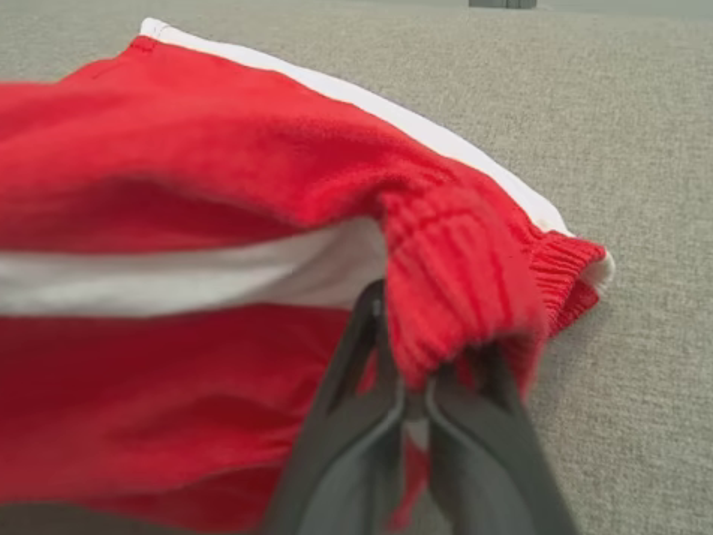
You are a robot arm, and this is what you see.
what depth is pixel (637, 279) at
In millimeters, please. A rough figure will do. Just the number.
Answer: 244
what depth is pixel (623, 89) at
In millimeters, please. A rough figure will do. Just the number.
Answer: 335
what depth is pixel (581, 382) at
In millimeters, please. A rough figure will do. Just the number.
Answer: 217
